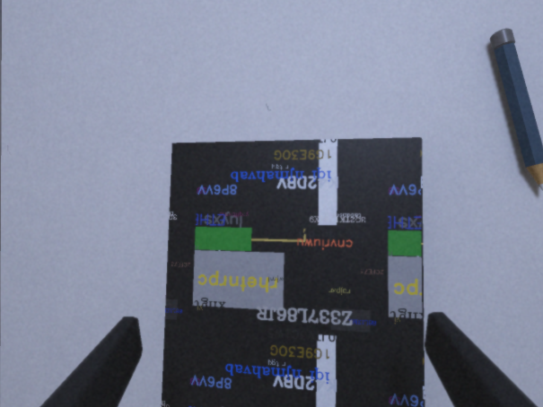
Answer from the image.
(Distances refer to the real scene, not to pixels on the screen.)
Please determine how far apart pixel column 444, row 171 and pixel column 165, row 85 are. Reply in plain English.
That's roughly 17.3 centimetres.

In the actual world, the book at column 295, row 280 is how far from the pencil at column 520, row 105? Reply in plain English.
About 14.4 centimetres, straight-line.

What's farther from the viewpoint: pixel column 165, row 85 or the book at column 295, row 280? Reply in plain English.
The more distant is pixel column 165, row 85.

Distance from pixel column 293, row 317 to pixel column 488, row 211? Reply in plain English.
Around 11.7 centimetres.

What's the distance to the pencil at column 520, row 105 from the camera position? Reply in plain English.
18.5 centimetres.

